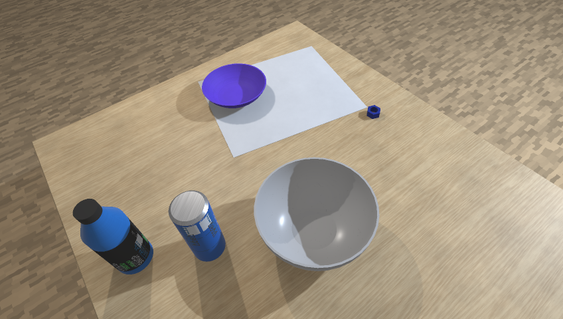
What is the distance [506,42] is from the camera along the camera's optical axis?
6.118 ft

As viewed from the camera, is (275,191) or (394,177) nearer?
(275,191)

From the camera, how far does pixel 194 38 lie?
2.029 metres

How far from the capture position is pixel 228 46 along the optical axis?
1961 mm

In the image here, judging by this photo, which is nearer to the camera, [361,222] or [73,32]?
[361,222]

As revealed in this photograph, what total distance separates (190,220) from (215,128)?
0.317 m

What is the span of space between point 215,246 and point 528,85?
5.983 feet

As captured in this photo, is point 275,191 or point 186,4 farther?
point 186,4

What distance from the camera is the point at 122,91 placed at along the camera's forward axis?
69.04 inches

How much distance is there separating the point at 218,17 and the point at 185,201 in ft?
6.615

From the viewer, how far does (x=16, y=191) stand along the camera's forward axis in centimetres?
138.7

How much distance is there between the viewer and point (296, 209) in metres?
0.566

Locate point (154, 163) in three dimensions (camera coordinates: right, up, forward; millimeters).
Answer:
(-251, -9, 650)

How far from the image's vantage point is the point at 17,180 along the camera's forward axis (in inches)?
55.96

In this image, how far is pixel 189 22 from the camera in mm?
2145

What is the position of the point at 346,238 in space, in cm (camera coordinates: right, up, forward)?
(10.3, -12.6, 52.5)

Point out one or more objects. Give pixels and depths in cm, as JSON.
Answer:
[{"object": "bottle", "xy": [113, 236], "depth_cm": 43.5}, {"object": "can", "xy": [197, 224], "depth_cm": 42.7}, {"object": "bowl", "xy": [234, 85], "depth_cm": 77.7}]

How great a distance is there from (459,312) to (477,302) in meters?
0.033
